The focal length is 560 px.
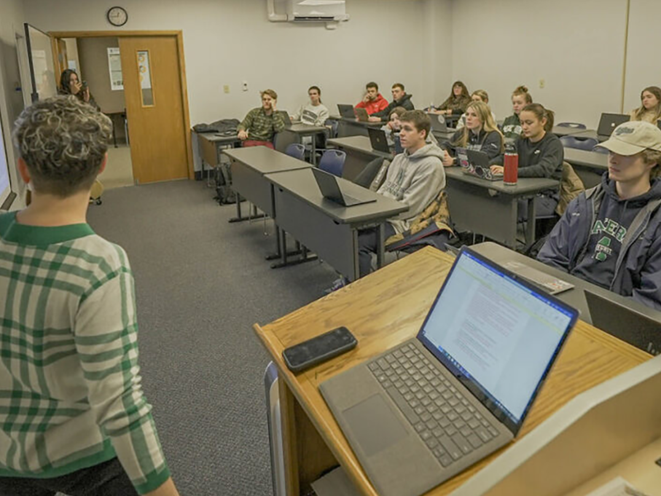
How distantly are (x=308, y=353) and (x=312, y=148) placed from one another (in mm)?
6896

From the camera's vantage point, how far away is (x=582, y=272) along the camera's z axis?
2494 mm

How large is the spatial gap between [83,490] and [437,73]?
9905mm

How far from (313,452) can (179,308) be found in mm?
2438

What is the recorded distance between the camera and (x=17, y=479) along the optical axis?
1.16m

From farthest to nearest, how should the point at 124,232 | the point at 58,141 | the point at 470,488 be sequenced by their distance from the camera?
the point at 124,232, the point at 58,141, the point at 470,488

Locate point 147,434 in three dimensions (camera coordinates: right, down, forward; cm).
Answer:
(-33, 34, 100)

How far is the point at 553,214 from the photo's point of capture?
14.4 ft

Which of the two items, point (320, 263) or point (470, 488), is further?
point (320, 263)

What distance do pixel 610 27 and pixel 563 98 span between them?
1060mm

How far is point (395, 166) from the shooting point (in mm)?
4000

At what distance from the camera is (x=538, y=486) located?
2.69 feet

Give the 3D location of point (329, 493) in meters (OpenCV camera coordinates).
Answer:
(-0.01, 0.65, 1.50)

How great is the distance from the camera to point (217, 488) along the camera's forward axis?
2.16m

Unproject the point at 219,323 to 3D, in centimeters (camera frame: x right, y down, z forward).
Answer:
(-72, 49, 359)

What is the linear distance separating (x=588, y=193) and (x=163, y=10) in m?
6.93

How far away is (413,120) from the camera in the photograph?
12.3 ft

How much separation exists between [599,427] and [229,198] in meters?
6.36

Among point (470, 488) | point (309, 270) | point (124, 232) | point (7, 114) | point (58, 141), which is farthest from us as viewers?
point (124, 232)

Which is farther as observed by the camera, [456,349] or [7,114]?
[7,114]

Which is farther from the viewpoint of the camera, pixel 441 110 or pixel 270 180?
pixel 441 110

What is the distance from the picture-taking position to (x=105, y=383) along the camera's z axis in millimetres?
969

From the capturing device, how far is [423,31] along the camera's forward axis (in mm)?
9874
